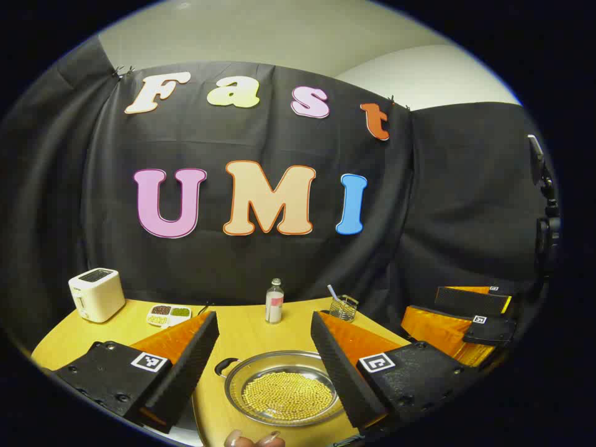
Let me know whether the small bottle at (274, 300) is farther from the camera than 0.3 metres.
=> yes
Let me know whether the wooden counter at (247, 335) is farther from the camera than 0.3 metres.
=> yes
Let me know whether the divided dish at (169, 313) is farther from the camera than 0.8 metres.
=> no
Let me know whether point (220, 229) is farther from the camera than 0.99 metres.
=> no
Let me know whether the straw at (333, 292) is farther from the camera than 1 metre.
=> no
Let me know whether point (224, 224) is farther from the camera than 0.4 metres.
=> yes
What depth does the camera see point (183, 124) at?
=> It's roughly 0.611 metres from the lens.
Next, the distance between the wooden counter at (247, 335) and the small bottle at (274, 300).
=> Looks like 0.155 metres.
